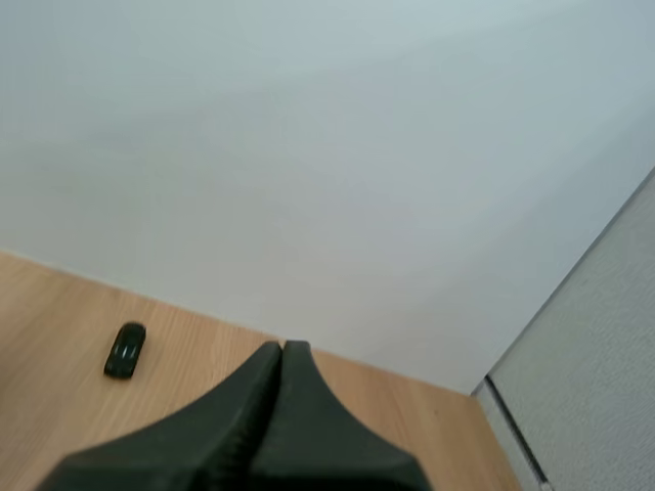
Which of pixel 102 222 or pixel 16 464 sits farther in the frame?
pixel 102 222

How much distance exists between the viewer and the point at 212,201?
0.45m

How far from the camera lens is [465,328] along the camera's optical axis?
56.0 cm

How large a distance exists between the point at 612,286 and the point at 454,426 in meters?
0.27

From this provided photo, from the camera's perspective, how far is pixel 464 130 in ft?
1.40

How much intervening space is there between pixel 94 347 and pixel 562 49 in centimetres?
56.6

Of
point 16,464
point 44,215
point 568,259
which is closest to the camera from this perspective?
point 16,464

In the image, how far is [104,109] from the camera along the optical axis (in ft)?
1.30

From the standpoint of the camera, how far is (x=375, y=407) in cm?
50.7

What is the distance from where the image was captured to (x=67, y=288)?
1.500ft

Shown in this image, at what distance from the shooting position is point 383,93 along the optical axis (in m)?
0.41

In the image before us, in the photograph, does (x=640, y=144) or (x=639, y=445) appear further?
(x=640, y=144)

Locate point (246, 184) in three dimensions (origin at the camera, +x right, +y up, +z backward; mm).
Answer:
(-93, 72, -441)

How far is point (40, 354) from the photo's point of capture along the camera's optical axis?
1.232ft

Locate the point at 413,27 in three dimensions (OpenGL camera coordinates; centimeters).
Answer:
(8.1, 21.4, -37.8)

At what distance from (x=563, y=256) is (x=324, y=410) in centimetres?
53.3

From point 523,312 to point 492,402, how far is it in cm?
14.7

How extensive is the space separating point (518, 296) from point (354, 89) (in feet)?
1.16

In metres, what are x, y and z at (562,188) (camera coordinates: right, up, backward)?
(0.275, 0.072, -0.466)

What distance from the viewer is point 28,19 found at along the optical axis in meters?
0.35

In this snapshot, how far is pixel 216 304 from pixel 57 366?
0.606 ft

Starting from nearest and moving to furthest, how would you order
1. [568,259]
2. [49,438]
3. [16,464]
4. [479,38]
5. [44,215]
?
[16,464]
[49,438]
[479,38]
[44,215]
[568,259]

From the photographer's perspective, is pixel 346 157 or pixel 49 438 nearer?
pixel 49 438
